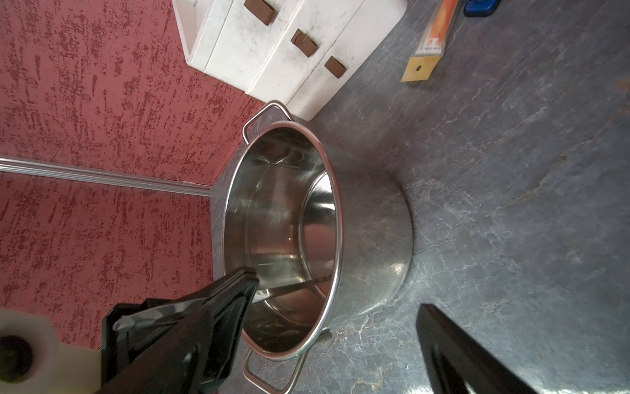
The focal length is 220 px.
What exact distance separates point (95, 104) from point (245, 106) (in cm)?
37.8

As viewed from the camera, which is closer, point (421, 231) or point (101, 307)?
point (421, 231)

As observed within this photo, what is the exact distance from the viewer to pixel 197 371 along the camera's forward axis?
0.280ft

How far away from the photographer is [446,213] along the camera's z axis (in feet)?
0.92

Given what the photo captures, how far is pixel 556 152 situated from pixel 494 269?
124 mm

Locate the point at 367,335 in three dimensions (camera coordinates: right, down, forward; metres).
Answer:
(0.087, 0.202, 0.338)

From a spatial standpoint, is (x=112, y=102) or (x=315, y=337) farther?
(x=112, y=102)

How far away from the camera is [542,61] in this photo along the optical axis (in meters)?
0.23

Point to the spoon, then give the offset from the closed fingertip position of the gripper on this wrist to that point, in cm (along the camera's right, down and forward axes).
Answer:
(296, 286), offset (-2.8, 10.6, 30.6)

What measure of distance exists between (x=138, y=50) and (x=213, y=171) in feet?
1.55

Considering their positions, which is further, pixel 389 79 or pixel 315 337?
pixel 389 79

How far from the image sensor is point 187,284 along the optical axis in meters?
0.80

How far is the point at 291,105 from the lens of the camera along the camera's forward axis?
450mm

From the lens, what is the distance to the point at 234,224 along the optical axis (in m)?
0.38

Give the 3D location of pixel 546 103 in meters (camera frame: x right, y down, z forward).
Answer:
(0.241, -0.086, 0.226)

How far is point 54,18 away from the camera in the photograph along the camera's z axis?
419 millimetres

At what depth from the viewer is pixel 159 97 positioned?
0.60 m
